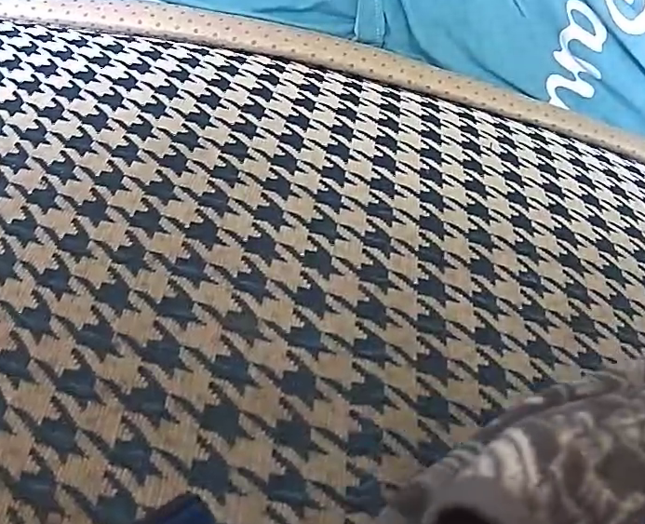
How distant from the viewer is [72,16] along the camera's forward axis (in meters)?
0.431

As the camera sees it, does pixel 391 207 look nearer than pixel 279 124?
Yes

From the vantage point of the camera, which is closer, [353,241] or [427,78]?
[353,241]

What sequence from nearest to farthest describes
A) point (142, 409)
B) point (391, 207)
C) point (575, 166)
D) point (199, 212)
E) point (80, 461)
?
point (80, 461) < point (142, 409) < point (199, 212) < point (391, 207) < point (575, 166)

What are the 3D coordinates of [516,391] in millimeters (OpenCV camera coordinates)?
(76, 51, 262)

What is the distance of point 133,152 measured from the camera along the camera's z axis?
0.326m

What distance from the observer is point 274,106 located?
38.7cm

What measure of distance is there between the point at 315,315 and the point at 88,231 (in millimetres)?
102

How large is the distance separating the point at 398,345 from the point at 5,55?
0.976ft

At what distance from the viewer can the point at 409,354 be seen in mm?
265

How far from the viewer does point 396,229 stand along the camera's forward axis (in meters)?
0.324

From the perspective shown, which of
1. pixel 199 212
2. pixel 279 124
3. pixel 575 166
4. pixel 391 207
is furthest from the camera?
pixel 575 166

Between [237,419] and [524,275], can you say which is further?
[524,275]

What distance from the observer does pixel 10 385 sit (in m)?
0.212

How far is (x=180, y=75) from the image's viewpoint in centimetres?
39.4

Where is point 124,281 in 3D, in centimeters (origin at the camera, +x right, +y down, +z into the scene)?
(-7.8, 0.6, 26.4)

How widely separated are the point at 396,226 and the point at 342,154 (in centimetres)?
6.0

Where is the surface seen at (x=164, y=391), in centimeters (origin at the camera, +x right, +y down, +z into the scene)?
(-5.4, 4.2, 22.7)

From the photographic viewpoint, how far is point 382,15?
46.1 centimetres

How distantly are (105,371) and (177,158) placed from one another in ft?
0.434

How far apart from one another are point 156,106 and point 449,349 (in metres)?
0.206

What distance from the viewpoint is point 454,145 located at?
40.1 cm

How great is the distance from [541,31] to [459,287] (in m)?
0.262
